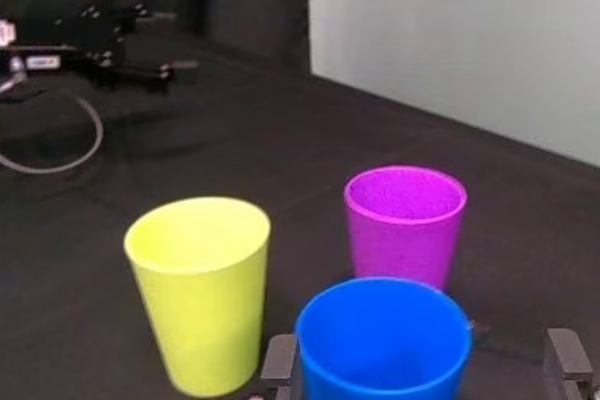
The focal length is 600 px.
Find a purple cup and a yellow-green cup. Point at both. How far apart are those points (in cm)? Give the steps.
Purple cup: at (428, 200), depth ≈ 34.8 cm
Yellow-green cup: at (198, 251), depth ≈ 30.3 cm
Gap across the image ≈ 12.2 cm
Depth gap = 34.8 - 30.3 = 4.5 cm
Straight-line distance = sqrt(gap across the image^2 + depth gap^2) = sqrt(12.2^2 + 4.5^2) = 13.0 cm
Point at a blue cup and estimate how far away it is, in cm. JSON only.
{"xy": [384, 342], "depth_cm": 26.2}
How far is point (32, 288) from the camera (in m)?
0.359
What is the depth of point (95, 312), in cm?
34.2
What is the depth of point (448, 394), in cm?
20.6
